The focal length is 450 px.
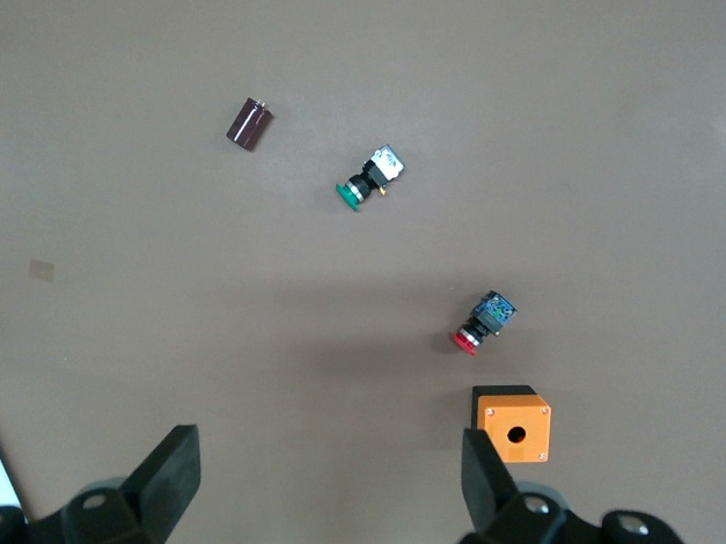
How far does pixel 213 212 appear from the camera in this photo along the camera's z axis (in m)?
0.543

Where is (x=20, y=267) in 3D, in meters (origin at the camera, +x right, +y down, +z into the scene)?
(-0.428, -0.005, 0.554)

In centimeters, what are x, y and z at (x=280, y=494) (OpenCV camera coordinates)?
(-11.1, 30.2, 60.1)

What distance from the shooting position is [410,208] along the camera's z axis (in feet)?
1.778

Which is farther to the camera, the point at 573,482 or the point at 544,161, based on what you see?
the point at 573,482

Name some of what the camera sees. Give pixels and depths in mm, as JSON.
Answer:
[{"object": "red-capped button", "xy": [482, 322], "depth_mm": 540}, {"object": "dark cylinder", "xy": [250, 123], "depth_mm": 504}, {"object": "green-capped button", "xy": [372, 178], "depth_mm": 514}]

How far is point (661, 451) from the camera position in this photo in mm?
590

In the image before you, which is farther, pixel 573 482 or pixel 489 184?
pixel 573 482

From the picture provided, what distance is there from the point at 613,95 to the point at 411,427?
0.476 metres

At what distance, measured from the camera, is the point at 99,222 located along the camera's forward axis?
0.545 meters

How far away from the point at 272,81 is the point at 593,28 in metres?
0.374

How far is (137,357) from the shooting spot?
572 mm

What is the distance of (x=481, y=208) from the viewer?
0.542m

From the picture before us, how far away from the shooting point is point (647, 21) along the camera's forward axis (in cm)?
50.9

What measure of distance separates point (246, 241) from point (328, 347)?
0.550 feet

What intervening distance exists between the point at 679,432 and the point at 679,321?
0.502 ft

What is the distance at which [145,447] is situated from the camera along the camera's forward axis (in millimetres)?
591
